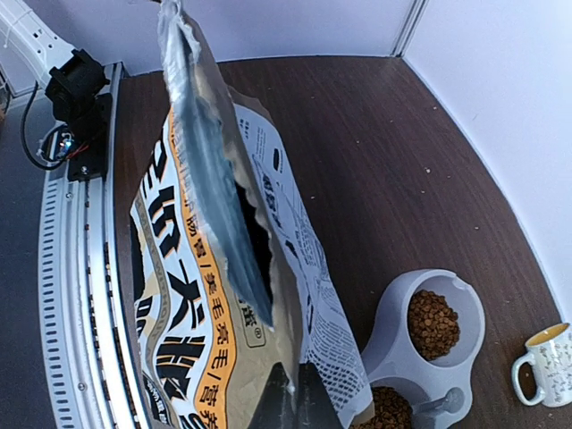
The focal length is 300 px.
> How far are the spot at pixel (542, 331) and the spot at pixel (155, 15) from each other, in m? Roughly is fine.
My estimate is 0.96 metres.
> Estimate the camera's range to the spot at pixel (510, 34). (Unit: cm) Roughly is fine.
I'd estimate 43 centimetres.
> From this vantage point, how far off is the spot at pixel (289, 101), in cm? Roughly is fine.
The depth is 54 centimetres.
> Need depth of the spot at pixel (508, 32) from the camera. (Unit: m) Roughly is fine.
The spot at pixel (508, 32) sits about 0.43 metres away.
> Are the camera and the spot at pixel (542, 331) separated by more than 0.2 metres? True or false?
true
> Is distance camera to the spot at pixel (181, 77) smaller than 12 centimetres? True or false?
true
